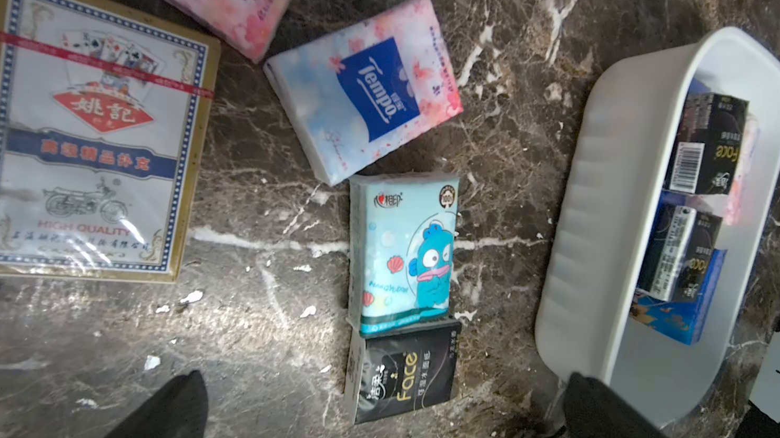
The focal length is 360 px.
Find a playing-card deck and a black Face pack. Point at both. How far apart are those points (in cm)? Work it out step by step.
Playing-card deck: at (88, 128), depth ≈ 11.6 cm
Black Face pack: at (403, 373), depth ≈ 19.1 cm
Offset in the image plane ≈ 15.2 cm
Depth offset = 19.1 − 11.6 = 7.5 cm
Straight-line distance = √(offset in the image plane² + depth offset²) = √(15.2² + 7.5²) = 16.9 cm
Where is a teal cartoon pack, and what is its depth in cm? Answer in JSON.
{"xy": [403, 250], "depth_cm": 16.7}
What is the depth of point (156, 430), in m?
0.071
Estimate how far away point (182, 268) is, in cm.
15.3
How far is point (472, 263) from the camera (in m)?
0.230
